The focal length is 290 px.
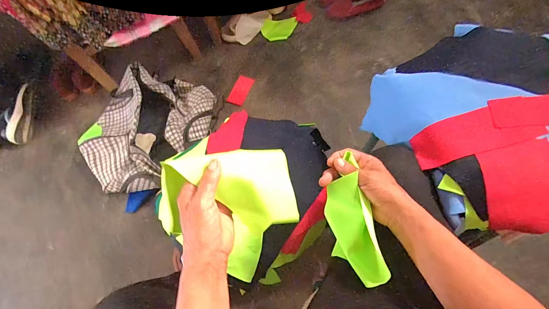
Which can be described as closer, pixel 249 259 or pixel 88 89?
pixel 249 259

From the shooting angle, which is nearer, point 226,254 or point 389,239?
point 226,254

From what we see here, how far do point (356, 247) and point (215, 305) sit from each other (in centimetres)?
20.9

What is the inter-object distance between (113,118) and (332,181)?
3.030ft

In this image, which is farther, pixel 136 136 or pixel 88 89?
pixel 88 89

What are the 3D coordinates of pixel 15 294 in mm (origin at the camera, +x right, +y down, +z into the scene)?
(-795, 429, 878)

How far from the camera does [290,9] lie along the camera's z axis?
121.6cm

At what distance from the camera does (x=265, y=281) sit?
0.57m

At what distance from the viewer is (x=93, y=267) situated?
905mm

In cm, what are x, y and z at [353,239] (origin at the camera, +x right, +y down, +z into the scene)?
(11.4, 12.3, 41.4)

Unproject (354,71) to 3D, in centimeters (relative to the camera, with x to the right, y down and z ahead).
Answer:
(30.0, -31.4, 108.0)

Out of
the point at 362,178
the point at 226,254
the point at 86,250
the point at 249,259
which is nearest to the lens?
the point at 226,254

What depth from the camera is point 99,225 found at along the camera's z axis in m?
0.95

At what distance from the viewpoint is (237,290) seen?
0.58 m

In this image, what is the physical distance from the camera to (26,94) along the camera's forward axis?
1.08 m

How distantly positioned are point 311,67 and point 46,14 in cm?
83.9

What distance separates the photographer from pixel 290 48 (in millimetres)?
1178

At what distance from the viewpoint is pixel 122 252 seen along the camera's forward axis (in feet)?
3.02

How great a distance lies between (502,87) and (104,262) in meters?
1.10

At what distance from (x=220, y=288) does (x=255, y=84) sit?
0.88 meters

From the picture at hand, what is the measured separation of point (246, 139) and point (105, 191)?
0.65m

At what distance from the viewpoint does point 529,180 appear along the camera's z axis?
0.40 metres

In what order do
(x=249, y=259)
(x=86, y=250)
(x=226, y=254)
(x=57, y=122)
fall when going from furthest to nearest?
(x=57, y=122) → (x=86, y=250) → (x=249, y=259) → (x=226, y=254)
